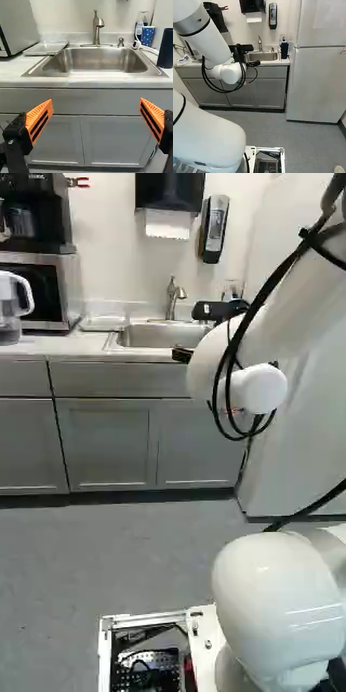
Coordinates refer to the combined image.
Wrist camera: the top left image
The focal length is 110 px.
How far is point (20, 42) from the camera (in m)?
0.689
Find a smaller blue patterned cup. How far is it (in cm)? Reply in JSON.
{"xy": [148, 35], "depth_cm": 75.9}
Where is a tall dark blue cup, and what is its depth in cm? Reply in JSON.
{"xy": [172, 48], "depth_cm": 47.2}
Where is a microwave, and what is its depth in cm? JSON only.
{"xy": [12, 23], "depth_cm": 61.9}
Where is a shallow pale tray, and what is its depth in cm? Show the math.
Location: (45, 48)
Endpoints: (27, 49), (64, 48)
Apparent size = √((64 - 27)² + (49 - 48)²) = 37 px
Physical size ≈ 24.1 cm
Distance from the camera = focal length × physical size / apparent size = 110 × 24.1 / 37 = 71.6 cm
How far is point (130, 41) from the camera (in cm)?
93.5
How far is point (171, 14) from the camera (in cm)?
58.8
